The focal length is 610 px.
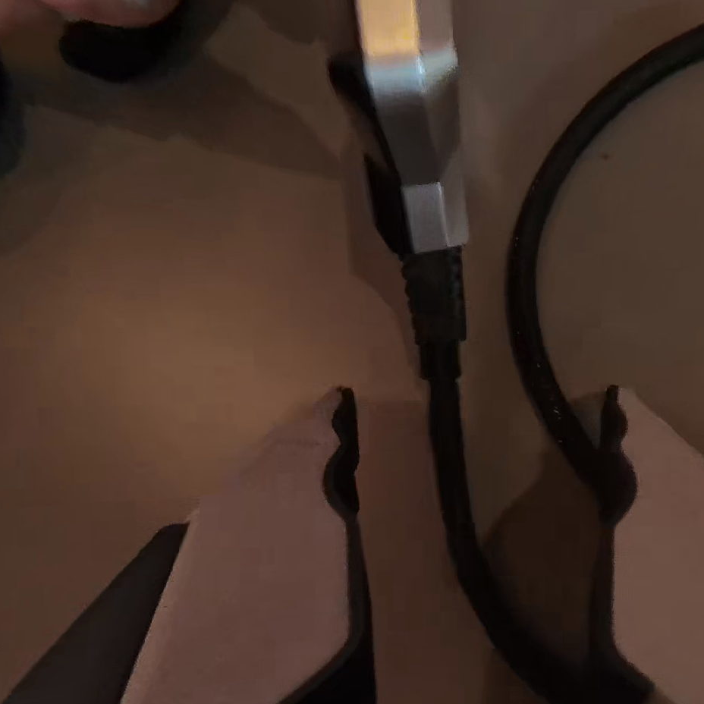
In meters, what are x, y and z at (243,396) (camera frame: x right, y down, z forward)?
(-0.030, 0.015, 0.196)

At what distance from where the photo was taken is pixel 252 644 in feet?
0.238

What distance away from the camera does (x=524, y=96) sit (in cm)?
17.6

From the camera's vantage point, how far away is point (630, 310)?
0.489 ft

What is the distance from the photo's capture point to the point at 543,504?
5.81 inches

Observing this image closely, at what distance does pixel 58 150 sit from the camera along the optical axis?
252 millimetres

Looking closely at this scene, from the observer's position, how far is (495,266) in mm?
169

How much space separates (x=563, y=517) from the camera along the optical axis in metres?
0.144

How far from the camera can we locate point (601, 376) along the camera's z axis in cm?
14.8

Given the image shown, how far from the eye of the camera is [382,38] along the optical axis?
9.3cm
